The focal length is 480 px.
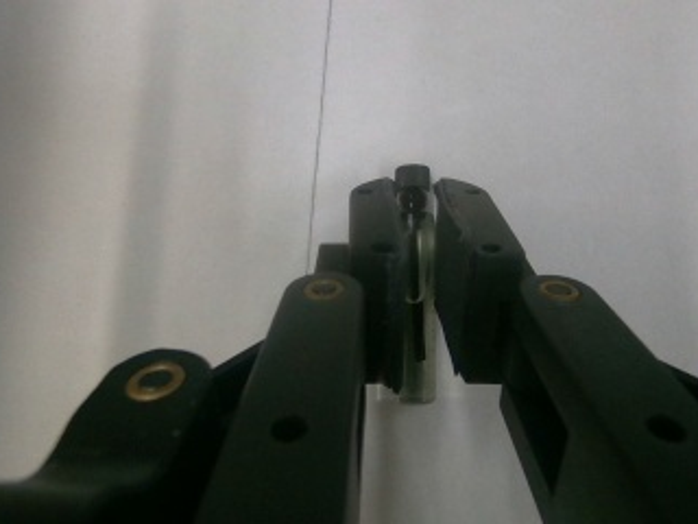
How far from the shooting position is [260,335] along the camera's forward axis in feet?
0.366

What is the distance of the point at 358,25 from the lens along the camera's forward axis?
11.9 cm

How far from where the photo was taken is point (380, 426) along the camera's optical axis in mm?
107

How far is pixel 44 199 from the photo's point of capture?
0.395ft

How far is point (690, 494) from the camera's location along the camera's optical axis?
43 mm

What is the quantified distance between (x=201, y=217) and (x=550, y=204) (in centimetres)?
8.3

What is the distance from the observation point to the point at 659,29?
0.112 m

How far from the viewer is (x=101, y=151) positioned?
12.1cm

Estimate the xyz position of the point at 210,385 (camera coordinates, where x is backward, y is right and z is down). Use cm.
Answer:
(-6.6, -1.9, 1.7)

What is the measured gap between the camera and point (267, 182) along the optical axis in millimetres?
116

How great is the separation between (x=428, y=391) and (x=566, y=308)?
0.042m

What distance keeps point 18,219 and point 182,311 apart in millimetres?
47

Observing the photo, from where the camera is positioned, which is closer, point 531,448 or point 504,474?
point 531,448

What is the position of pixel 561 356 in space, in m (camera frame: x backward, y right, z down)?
(-0.063, 0.029, 0.013)

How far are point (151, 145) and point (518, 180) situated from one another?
3.53 inches

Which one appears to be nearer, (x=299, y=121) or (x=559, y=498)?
(x=559, y=498)

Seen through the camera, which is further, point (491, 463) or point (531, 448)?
point (491, 463)

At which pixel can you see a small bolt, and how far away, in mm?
[413, 175], 102 mm
